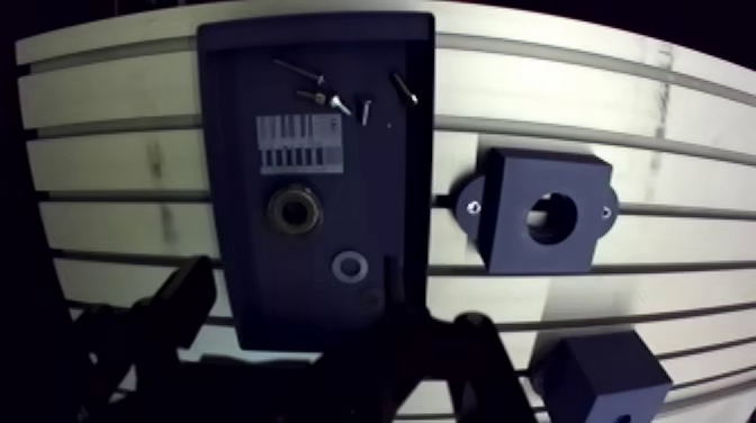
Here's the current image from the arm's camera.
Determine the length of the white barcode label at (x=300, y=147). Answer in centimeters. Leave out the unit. 5.0
